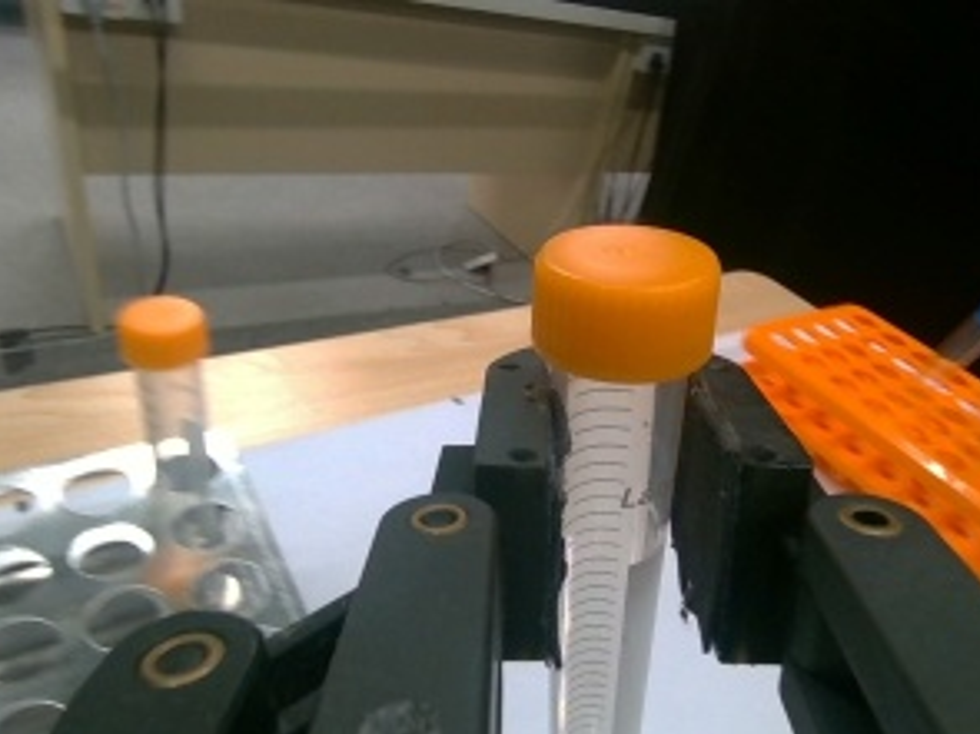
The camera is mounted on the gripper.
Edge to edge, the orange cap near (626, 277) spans 22 millimeters.
